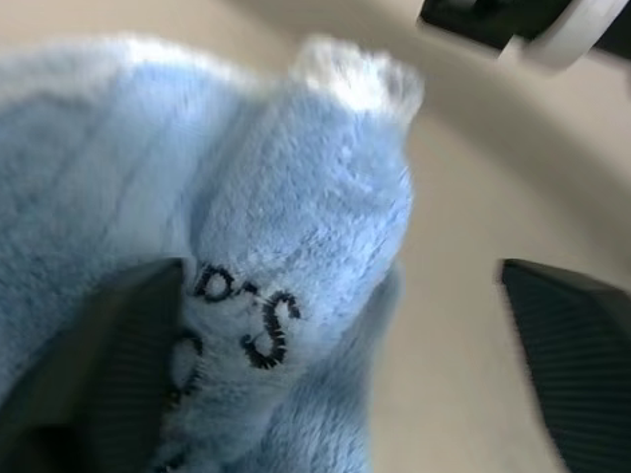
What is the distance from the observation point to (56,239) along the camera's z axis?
88 mm

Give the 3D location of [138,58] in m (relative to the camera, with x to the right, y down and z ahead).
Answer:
(-0.038, -0.039, 0.112)

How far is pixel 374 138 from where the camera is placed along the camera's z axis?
105 millimetres

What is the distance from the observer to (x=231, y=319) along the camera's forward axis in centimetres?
9.5

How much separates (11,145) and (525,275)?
0.094 meters

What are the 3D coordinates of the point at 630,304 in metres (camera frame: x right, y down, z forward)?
(0.045, 0.010, 0.077)

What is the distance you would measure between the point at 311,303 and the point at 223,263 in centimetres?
1.8

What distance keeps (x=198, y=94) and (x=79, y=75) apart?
25mm

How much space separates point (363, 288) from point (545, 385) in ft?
0.114

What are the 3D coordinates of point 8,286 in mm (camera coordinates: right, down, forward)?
(-49, 8, 82)

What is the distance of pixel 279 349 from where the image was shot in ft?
0.308

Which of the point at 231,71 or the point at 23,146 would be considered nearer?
the point at 23,146

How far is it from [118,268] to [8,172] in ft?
0.081

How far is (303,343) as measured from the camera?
95 millimetres

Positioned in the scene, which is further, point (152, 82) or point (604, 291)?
point (152, 82)

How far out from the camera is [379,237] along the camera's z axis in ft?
0.336

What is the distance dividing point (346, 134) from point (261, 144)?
0.054 ft

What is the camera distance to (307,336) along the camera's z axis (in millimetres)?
95

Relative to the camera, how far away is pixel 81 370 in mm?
63

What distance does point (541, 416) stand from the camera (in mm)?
89
